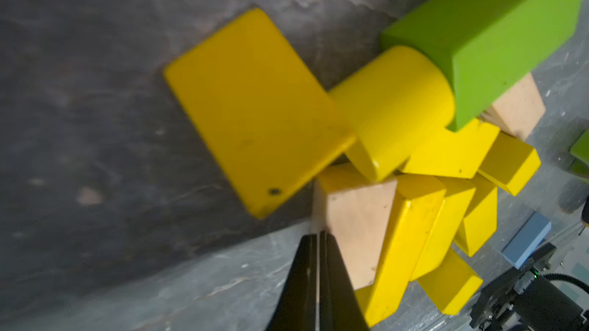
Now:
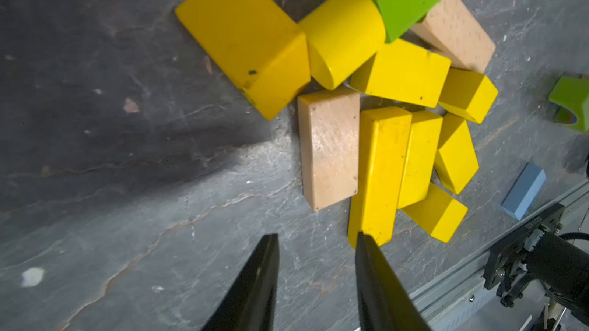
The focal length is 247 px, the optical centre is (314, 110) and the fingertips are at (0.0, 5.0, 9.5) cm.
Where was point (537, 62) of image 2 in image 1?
[570, 116]
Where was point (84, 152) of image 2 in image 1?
[12, 261]
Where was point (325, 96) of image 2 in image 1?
[352, 181]
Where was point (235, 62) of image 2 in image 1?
[249, 173]
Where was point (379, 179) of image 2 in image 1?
[398, 257]
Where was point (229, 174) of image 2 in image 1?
[221, 260]
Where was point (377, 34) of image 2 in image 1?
[440, 118]
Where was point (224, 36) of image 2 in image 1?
[236, 124]
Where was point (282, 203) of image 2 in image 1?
[282, 282]
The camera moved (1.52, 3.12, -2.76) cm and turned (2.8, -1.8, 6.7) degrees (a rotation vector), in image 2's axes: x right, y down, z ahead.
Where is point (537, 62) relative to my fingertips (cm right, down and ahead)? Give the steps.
Match in image 1: (570, 116)
Lens distortion: small
Corrected for the turn = (570, 116) rotated by (-2.8, 1.8, -6.7) degrees = (586, 97)
Shift in x = 586 - 537 = 49 px
Pixels from centre = 586 - 314 = 272 px
Depth = (focal length · move right - pixels from centre · move ahead) / shift = (247 · 1.52 - 272 · (-2.76)) / 49 = (375.44 - (-750.72)) / 49 = 1126.16 / 49 = 23.0 cm
Right of the camera ≈ 20.8 cm
Down from the camera ≈ -4.1 cm
From the fingertips = (right, down, depth) - fingertips = (20.8, -4.1, 23.0) - (0.0, 5.0, 9.5) = (20.8, -9.1, 13.5) cm
Would closing now pinch that exact spot? no
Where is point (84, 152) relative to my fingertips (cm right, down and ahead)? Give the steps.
Match in image 1: (12, 261)
Lens distortion: small
Corrected for the turn = (12, 261) rotated by (-2.8, 1.8, -6.7) degrees = (41, 306)
Shift in y = 306 - 152 = 154 px
Pixels from centre = 306 - 110 = 196 px
Depth = (focal length · move down - pixels from centre · move ahead) / shift = (247 · 3.12 - 196 · (-2.76)) / 154 = (770.64 - (-540.96)) / 154 = 1311.6 / 154 = 8.5 cm
Right of the camera = (x - centre x) · depth / focal length = (84 - 314) · 8.5 / 247 = -7.9 cm
Down from the camera = (y - centre y) · depth / focal length = (152 - 110) · 8.5 / 247 = 1.4 cm
From the fingertips = (right, down, depth) - fingertips = (-7.9, 1.4, 8.5) - (0.0, 5.0, 9.5) = (-7.9, -3.6, -1.0) cm
Would closing now pinch that exact spot? no
